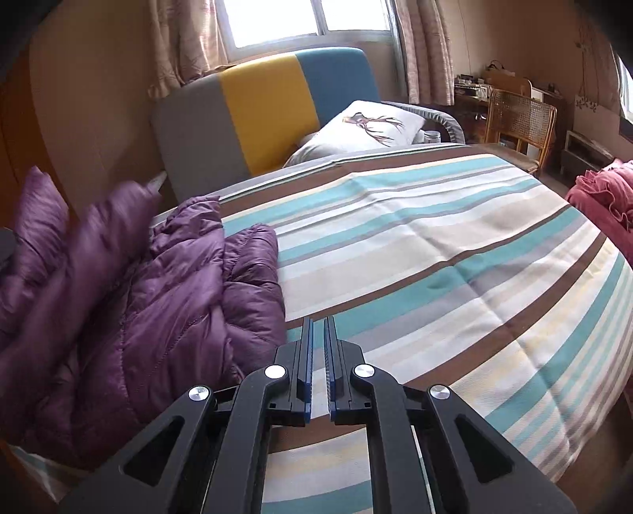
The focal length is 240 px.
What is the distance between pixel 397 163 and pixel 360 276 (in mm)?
267

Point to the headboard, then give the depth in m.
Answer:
[257, 111], 0.915 m

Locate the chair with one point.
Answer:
(518, 119)

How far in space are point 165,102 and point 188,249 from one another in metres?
1.124

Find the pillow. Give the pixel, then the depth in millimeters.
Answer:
(368, 127), 711 millimeters

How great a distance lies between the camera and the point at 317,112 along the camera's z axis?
990 millimetres

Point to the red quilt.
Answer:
(605, 194)

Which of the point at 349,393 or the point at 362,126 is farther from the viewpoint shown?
the point at 362,126

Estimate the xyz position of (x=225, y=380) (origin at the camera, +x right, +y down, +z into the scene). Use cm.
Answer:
(-5.1, 6.5, 11.9)

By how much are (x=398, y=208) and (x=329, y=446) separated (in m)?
0.259

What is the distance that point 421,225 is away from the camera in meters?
0.251

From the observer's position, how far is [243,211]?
350mm

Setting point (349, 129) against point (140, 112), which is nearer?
point (349, 129)

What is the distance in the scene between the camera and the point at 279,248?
0.267 metres

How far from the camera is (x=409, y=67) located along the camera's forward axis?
1012 mm

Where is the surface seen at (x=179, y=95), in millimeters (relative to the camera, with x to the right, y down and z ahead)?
(-629, -777, 783)

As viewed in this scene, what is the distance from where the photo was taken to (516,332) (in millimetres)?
142

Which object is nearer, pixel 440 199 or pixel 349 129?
pixel 440 199

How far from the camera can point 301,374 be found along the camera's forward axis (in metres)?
0.080

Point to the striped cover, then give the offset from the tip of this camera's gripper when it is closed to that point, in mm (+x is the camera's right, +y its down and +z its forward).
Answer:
(435,245), offset (119, -56, 97)

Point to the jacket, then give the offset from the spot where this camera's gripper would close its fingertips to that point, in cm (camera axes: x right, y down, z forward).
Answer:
[158,285], offset (-12.1, -2.1, 2.8)

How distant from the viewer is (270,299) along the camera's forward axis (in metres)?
0.172

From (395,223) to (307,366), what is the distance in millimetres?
215
